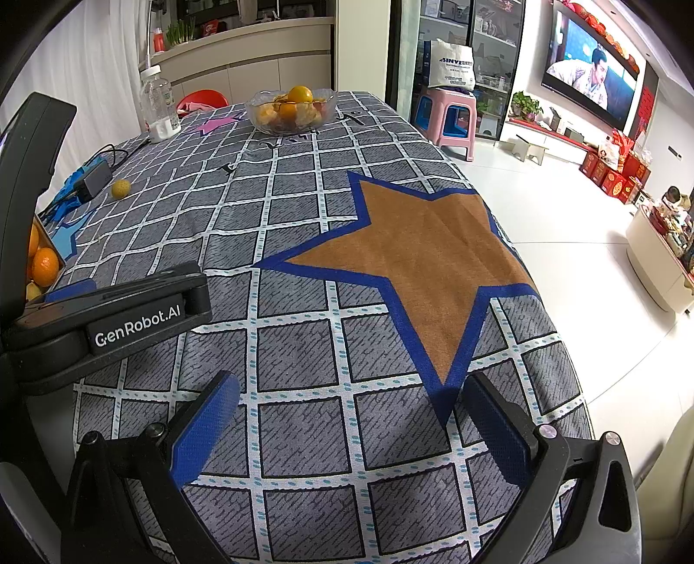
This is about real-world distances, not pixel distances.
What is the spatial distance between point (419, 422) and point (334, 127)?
1.116 ft

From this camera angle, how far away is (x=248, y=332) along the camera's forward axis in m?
0.127

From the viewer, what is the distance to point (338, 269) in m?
0.151

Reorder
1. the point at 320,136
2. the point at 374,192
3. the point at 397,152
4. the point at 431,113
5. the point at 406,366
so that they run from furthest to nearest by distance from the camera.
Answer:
the point at 431,113, the point at 320,136, the point at 397,152, the point at 374,192, the point at 406,366

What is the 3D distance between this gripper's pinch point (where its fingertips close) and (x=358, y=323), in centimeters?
2.3

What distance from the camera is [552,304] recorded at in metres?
0.800

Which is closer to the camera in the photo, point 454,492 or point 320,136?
point 454,492

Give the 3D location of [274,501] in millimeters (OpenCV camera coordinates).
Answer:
(-30, 82, 81)

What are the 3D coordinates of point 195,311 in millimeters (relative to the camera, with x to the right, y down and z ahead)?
(-60, 6, 92)

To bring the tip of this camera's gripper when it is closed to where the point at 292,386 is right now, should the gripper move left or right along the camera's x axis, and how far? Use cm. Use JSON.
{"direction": "left", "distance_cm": 2.6}

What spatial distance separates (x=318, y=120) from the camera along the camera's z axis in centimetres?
28.5

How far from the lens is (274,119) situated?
269 millimetres

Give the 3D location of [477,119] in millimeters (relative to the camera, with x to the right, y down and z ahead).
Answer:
(1022, -1400, 1605)

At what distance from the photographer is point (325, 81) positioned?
113.8 centimetres

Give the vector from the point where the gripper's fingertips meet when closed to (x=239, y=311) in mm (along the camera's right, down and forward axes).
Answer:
(-60, -28, 5)

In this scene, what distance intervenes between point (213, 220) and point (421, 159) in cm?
19.5

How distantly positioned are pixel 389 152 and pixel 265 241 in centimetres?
16.1

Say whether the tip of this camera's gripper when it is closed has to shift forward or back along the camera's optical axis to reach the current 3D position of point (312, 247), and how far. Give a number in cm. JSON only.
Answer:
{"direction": "forward", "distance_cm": 3.3}

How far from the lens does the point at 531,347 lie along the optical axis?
4.40 inches

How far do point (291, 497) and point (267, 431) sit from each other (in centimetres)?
3.0

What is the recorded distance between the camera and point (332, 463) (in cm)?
9.2

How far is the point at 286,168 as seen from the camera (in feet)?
0.756

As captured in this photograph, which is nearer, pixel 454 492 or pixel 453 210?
pixel 454 492

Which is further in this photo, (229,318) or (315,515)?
(229,318)

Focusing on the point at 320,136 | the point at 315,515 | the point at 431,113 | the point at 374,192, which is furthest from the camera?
the point at 431,113

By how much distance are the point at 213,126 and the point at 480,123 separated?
211.6cm

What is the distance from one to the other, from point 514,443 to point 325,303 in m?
0.107
